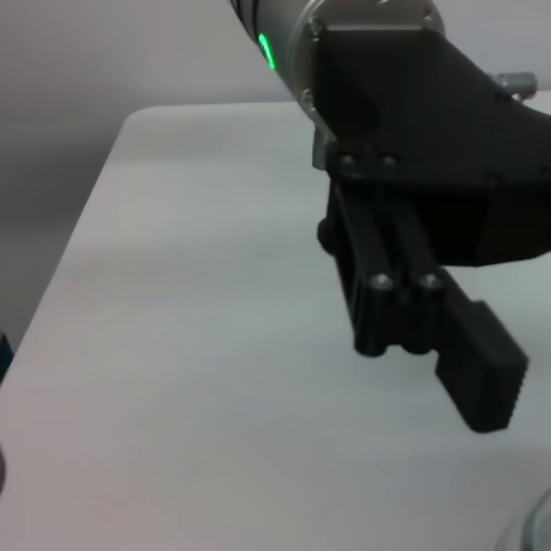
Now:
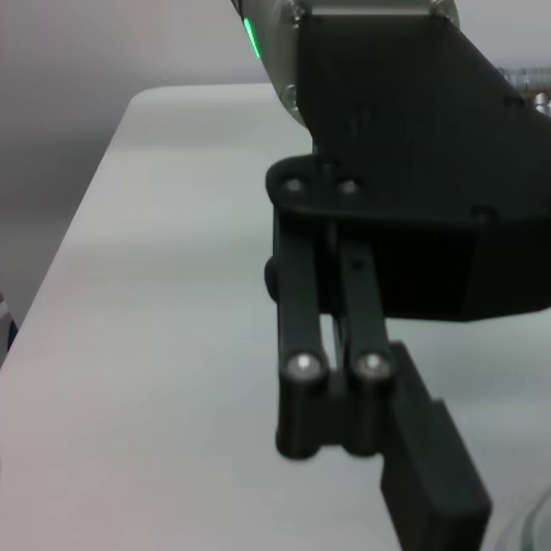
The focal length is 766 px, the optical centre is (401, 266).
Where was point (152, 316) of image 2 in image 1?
[151, 322]
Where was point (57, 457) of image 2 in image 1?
[62, 454]
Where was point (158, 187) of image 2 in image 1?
[154, 200]
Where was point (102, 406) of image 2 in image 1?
[103, 407]
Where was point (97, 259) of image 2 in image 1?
[96, 269]
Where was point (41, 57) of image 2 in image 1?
[39, 76]
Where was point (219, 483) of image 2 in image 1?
[216, 476]
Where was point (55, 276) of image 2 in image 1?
[56, 284]
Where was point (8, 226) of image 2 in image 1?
[3, 241]
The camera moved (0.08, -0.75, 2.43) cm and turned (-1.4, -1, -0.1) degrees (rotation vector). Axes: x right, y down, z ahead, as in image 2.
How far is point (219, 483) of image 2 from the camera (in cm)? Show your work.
Same point in image 1: (216, 476)
Lens distortion: small
With the camera's turn undone = (216, 476) rotated by (1.4, 1, 0.1) degrees = (231, 455)
Shift in y = 455 - 483 = -28 px
Pixels from centre = 455 - 266 = 189 px
Depth = (focal length * move down - pixels from centre * move ahead) / shift = (766 * (-0.75) - 189 * 2.43) / (-28) = (-574.5 - 459.27) / (-28) = -1033.77 / (-28) = 36.9 cm
